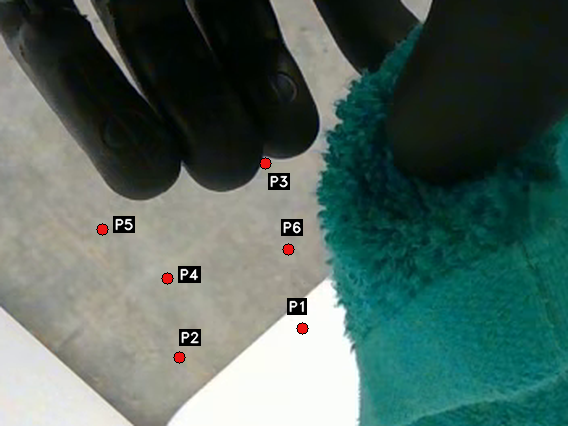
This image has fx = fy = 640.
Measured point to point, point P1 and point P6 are 9.0 centimetres apart.
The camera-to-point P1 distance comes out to 62.0 centimetres.
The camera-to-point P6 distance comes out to 66.9 centimetres.
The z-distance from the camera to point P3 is 64.6 centimetres.
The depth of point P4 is 65.8 centimetres.
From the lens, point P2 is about 67.9 centimetres away.
